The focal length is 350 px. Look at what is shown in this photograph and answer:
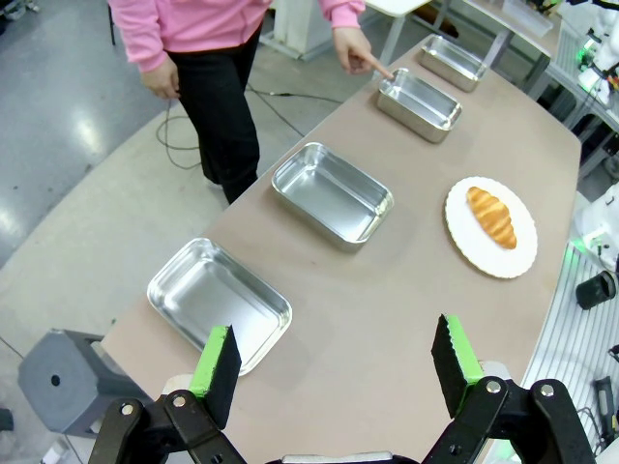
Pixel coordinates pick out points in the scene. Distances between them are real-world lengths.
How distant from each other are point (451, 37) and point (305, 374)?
295.5 cm

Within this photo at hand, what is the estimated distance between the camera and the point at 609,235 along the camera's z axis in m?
0.739

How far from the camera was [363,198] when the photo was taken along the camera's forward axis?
0.610 metres

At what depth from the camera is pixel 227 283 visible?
20.27 inches

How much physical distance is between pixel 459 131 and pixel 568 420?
31.29 inches

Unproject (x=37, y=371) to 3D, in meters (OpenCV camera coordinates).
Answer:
(-0.797, 0.394, 0.749)

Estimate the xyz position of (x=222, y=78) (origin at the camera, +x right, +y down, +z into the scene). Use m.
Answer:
(-0.225, -0.412, 0.831)

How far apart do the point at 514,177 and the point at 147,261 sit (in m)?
1.387

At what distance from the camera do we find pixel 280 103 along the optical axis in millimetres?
1874

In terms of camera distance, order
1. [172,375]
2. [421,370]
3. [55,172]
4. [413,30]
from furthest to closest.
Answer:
1. [413,30]
2. [55,172]
3. [421,370]
4. [172,375]

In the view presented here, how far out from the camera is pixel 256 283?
1.582 ft

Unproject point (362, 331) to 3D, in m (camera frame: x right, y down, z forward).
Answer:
(0.080, 0.143, 0.516)

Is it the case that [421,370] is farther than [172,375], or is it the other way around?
[421,370]

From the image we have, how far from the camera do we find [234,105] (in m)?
0.919

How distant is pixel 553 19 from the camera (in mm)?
1340

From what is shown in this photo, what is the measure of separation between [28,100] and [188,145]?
4.528 ft

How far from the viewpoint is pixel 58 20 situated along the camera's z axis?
2.125 metres

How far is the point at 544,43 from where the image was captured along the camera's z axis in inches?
43.54

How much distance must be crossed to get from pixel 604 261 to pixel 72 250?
207.9cm

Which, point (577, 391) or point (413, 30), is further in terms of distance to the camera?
point (413, 30)

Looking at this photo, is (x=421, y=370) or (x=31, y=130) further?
(x=31, y=130)

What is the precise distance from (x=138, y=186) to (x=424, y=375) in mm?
1530

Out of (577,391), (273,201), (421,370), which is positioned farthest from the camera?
(577,391)
